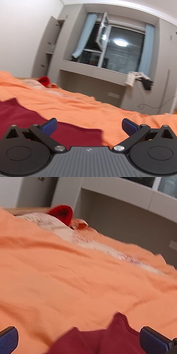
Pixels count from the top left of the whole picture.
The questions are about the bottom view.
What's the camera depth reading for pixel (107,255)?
23.4 inches.

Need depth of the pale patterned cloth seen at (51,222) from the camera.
35.5 inches.

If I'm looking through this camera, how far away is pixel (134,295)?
17.2 inches.

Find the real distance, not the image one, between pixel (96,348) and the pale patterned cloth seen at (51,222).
30.0 inches.

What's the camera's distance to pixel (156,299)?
17.5 inches.

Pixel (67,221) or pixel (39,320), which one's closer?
Pixel (39,320).

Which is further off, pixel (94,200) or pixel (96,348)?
Pixel (94,200).

